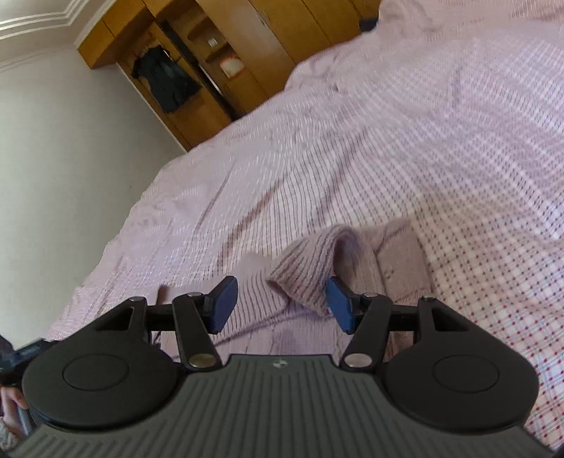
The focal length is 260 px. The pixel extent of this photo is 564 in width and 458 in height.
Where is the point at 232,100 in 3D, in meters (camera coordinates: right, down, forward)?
(-0.598, -1.529, 2.944)

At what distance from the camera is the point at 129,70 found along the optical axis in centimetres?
285.9

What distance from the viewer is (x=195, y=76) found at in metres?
2.79

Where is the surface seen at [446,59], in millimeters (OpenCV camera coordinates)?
(321, -323, 357)

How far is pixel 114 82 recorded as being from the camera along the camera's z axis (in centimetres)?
271.7

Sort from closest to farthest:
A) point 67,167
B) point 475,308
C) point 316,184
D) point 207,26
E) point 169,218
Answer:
1. point 475,308
2. point 316,184
3. point 169,218
4. point 67,167
5. point 207,26

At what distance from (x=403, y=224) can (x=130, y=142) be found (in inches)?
128.44

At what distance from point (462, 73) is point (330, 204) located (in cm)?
34.1

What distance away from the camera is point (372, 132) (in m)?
0.39

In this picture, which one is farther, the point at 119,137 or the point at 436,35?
the point at 119,137

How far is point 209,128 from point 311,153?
10.432ft

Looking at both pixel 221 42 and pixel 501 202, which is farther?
pixel 221 42

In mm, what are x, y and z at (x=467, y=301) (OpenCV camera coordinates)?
(126, 51, 140)

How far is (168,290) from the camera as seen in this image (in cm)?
43.3

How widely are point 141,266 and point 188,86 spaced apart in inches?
115.51

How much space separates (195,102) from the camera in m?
3.03

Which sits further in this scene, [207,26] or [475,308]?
[207,26]

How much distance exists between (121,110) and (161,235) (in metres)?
3.03

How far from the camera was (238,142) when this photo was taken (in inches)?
38.11

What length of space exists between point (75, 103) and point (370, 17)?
3.34 meters

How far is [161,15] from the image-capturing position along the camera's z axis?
2.13 m

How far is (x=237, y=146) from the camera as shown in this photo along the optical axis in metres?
0.92

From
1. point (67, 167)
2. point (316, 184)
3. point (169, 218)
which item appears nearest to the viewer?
point (316, 184)
